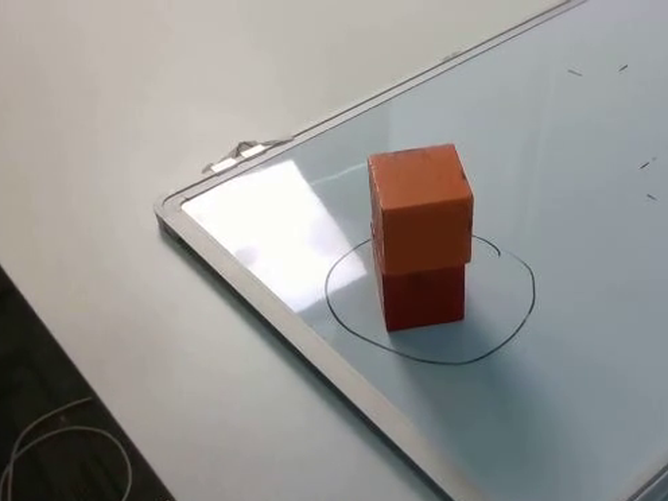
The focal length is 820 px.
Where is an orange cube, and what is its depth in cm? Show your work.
Location: (420, 202)
Edges: (414, 150), (429, 270)
Apparent size = √((429 − 414)² + (270 − 150)²) = 121 px
Physical size ≈ 6.9 cm
Depth = focal length × physical size / apparent size = 820 × 6.9 / 121 = 46.8 cm
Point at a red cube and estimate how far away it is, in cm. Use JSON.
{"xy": [420, 291], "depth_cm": 49.2}
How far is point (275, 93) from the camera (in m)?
0.71
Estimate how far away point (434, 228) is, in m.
0.45
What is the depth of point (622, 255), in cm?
55.6
